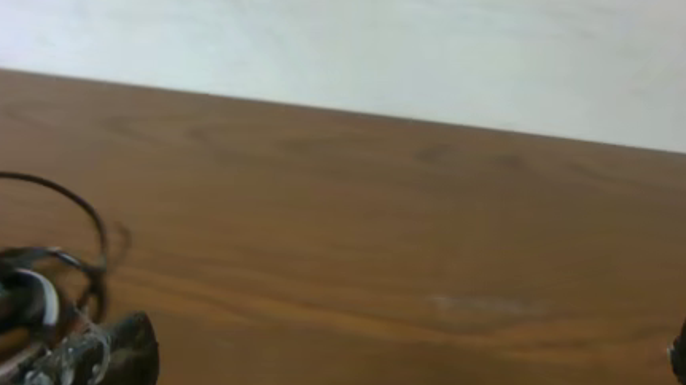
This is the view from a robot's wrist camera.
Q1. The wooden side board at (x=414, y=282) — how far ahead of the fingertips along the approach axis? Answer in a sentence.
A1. Along the gripper's pointing direction, the wooden side board at (x=414, y=282) lies ahead of the fingertips by 23.9 centimetres.

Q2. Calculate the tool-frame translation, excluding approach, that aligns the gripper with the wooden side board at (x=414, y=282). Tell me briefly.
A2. Go 0.3 centimetres right and 15.7 centimetres down.

